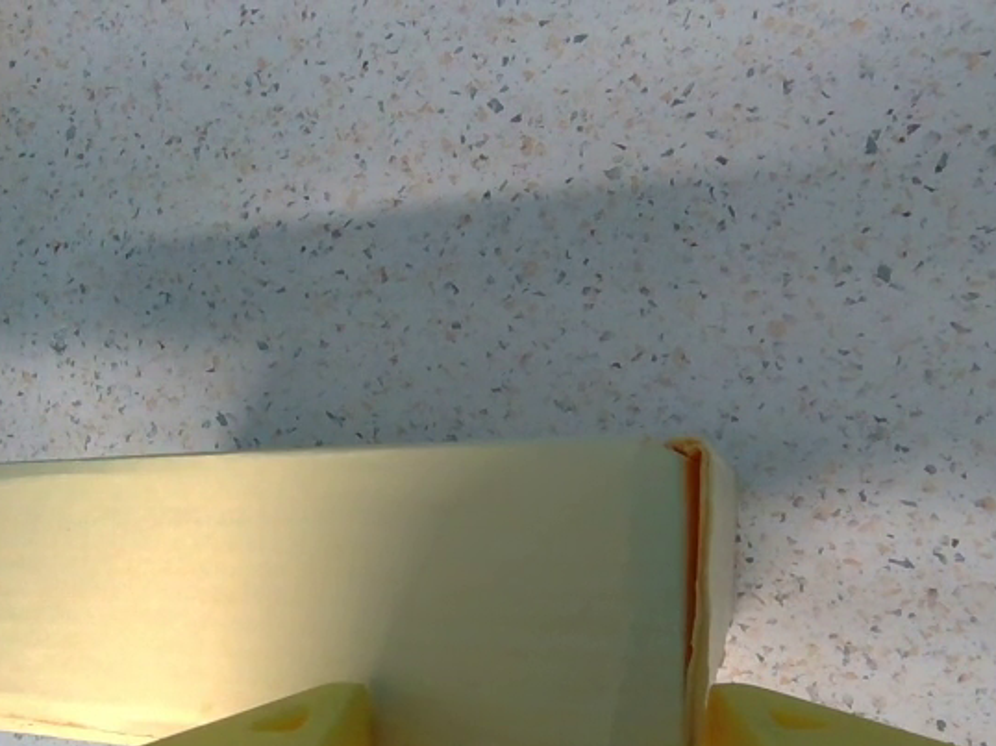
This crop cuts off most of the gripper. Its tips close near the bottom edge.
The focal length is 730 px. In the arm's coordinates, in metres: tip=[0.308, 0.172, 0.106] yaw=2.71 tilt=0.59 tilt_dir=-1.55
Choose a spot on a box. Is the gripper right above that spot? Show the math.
Box: pixel (395, 593)
Going straight down, the gripper lands at: (537, 720)
Error right in the image ≈ -0.016 m
Error up in the image ≈ 0.017 m
Image right, in the arm's axes = (cos(yaw), sin(yaw)) = (cos(2.71), sin(2.71)) = (-0.908, 0.418)
Image up, in the arm's axes = (-sin(yaw), cos(yaw)) = (-0.418, -0.908)
Move = error right × image right + error up × image up = -0.016 × (-0.908, 0.418) + 0.017 × (-0.418, -0.908) = (0.007, -0.022) m
Goal = tip + move = (0.308, 0.172) + (0.007, -0.022) = (0.315, 0.150) m
Length of the move = √(0.007² + (-0.022)²) = 0.023 m
Lined up (within 0.02 m)? 0.023 ≥ 0.02, so no
